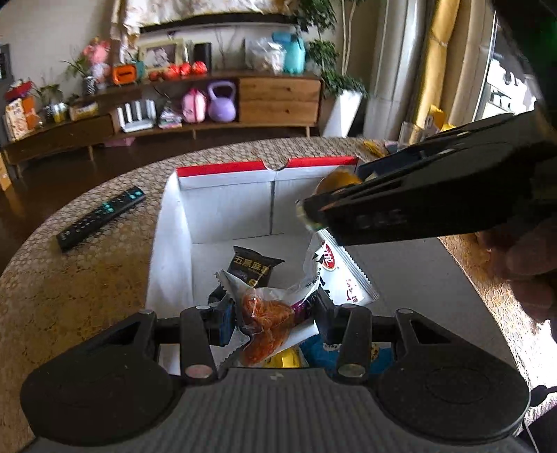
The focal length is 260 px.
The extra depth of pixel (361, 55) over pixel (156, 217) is 103.8cm.
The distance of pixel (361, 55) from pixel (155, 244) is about 181.4cm.
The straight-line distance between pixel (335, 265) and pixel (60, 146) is 198.8cm.
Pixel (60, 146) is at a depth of 127.2cm.
